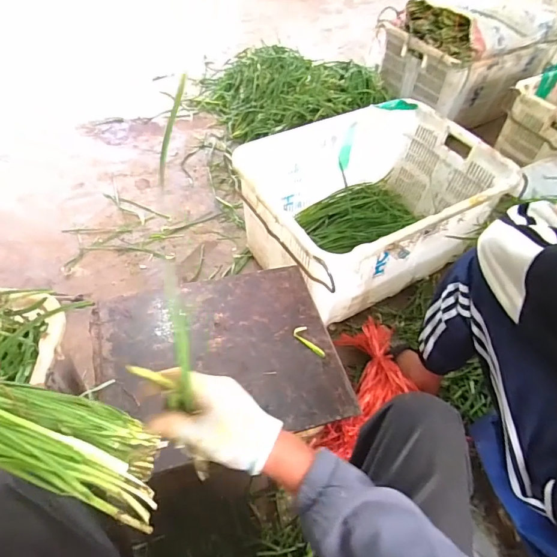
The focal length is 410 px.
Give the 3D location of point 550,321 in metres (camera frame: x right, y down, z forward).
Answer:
(0.390, 0.062, 0.587)

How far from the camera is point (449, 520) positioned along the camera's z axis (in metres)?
0.513

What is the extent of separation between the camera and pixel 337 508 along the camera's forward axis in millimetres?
378

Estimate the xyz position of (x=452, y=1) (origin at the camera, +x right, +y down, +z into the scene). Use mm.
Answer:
(701, -1113, 1646)

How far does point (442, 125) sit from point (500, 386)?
0.804 meters

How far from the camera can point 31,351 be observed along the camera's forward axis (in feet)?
2.304

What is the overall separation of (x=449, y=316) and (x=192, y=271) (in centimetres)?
79.9

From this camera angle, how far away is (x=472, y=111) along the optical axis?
5.440 feet

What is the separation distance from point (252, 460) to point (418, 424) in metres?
0.259

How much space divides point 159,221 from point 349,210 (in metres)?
0.644

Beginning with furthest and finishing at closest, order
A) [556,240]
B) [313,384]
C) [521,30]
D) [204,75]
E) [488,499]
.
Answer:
[204,75] > [521,30] > [488,499] > [313,384] > [556,240]

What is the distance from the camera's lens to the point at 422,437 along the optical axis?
53.3 centimetres

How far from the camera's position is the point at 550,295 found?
0.570m

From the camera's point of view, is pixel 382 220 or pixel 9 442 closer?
pixel 9 442

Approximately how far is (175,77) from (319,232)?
1348mm

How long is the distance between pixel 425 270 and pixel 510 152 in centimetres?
57.5

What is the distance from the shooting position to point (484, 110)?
1641mm

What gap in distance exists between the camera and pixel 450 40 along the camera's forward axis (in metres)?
1.458

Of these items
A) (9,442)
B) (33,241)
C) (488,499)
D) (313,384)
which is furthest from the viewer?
(33,241)

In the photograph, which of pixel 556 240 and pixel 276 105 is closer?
pixel 556 240

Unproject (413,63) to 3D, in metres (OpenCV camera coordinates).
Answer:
(0.526, -0.834, 1.592)

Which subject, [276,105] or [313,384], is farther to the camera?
[276,105]

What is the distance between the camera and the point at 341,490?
379mm
